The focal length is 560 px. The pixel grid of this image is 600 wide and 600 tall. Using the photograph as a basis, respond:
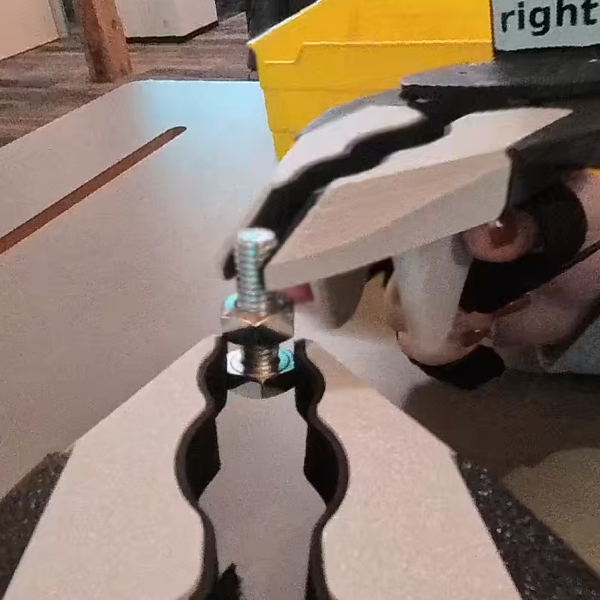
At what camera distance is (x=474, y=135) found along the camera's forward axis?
0.156 metres

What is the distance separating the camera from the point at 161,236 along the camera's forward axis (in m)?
0.400

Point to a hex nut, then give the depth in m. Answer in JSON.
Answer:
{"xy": [255, 317], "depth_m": 0.127}

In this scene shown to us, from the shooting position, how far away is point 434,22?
20.41 inches

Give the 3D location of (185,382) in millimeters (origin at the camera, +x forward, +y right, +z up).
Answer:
(110, -24, -18)

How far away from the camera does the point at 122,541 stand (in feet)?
0.235

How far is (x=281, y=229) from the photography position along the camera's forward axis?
0.470 feet

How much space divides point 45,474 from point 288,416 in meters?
0.167

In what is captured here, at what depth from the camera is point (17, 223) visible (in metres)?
0.437

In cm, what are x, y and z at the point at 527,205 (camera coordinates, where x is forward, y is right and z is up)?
(16.3, 5.9, 2.2)

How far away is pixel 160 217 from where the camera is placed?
1.399ft

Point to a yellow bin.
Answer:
(389, 71)

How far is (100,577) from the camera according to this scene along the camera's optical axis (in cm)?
6.6

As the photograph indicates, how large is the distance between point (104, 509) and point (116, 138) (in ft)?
1.848

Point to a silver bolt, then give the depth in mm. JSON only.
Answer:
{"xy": [255, 253], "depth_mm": 124}
